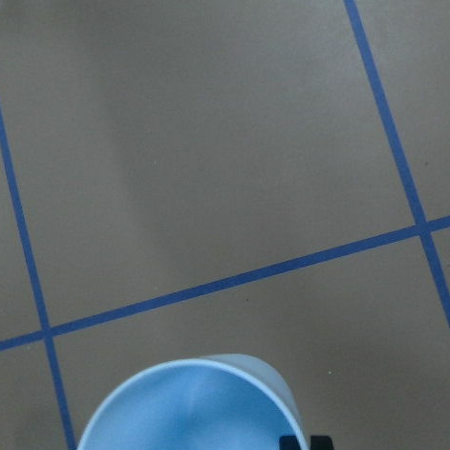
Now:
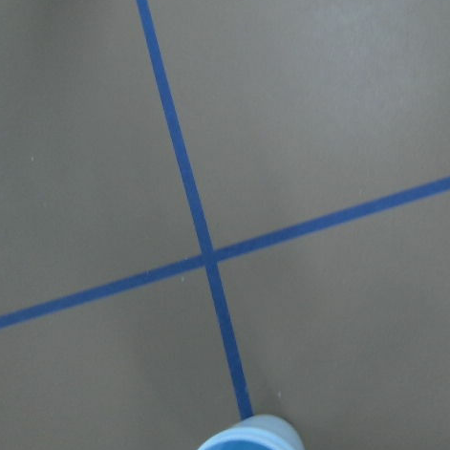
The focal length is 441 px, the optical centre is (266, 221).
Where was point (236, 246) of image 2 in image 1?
[66, 325]
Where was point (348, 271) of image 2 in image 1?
[143, 349]
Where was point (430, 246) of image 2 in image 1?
[202, 333]
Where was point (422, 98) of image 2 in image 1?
[205, 212]
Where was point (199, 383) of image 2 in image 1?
[39, 426]
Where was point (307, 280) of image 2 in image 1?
[114, 354]
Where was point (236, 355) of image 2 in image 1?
[64, 407]
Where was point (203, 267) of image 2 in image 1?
[42, 340]
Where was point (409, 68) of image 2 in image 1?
[197, 185]
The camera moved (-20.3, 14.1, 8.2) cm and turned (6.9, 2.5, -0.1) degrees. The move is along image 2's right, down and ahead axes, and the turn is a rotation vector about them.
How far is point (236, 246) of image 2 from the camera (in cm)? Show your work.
Match in image 1: (66, 325)
Lens distortion: small
With the camera's turn undone = (66, 325) rotated by (-6.9, -2.5, 0.1) degrees = (34, 386)
Disparity in x = 34 − 236 = -202 px
Pixels from centre = 34 − 266 = -232 px
Depth = (focal length × move right − pixels from centre × move ahead) / disparity = (441 × (-20.3) − (-232) × 8.2) / (-202) = (-8952.3 − (-1902.4)) / (-202) = -7049.9 / (-202) = 34.9 cm
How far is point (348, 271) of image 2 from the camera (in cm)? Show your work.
Match in image 1: (143, 349)
Lens distortion: small
With the camera's turn undone = (143, 349) rotated by (-6.9, -2.5, 0.1) degrees = (116, 411)
Disparity in x = 116 − 348 = -232 px
Pixels from centre = 116 − 266 = -150 px
Depth = (focal length × move right − pixels from centre × move ahead) / disparity = (441 × (-20.3) − (-150) × 8.2) / (-232) = (-8952.3 − (-1230)) / (-232) = -7722.3 / (-232) = 33.3 cm
